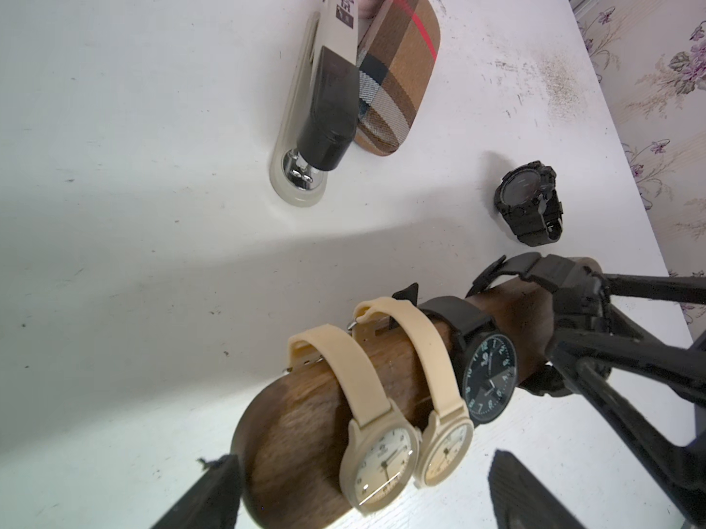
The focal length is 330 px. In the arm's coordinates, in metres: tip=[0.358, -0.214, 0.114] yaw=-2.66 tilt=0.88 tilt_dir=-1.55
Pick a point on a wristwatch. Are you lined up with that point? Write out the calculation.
Wristwatch: at (381, 456)
Spot straight below the gripper: (347, 461)
Gap right in the picture: about 0.012 m
Gap up in the picture: about 0.001 m
Picture right, in the arm's axes = (cos(yaw), sin(yaw)) = (cos(-2.66), sin(-2.66)) = (-0.886, -0.463)
Picture up, in the arm's axes = (-sin(yaw), cos(yaw)) = (0.463, -0.886)
Move = gap right * picture right + gap up * picture up = 0.012 * (-0.886, -0.463) + 0.001 * (0.463, -0.886) = (-0.010, -0.006) m
New position = tip + move = (0.358, -0.214) + (-0.010, -0.006) = (0.348, -0.220) m
Distance to move = sqrt((-0.010)^2 + (-0.006)^2) = 0.012 m
Lined up (within 0.02 m)? 0.012 < 0.02, so yes
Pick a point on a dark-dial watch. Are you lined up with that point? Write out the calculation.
Dark-dial watch: at (484, 359)
Spot straight below the gripper: (347, 461)
Gap right in the picture: about 0.064 m
Gap up in the picture: about 0.033 m
Picture right, in the arm's axes = (cos(yaw), sin(yaw)) = (cos(-2.66), sin(-2.66)) = (-0.886, -0.463)
Picture up, in the arm's axes = (-sin(yaw), cos(yaw)) = (0.463, -0.886)
Move = gap right * picture right + gap up * picture up = 0.064 * (-0.886, -0.463) + 0.033 * (0.463, -0.886) = (-0.041, -0.059) m
New position = tip + move = (0.358, -0.214) + (-0.041, -0.059) = (0.317, -0.273) m
Distance to move = sqrt((-0.041)^2 + (-0.059)^2) = 0.072 m
Lined up (within 0.02 m)? 0.072 >= 0.02, so no
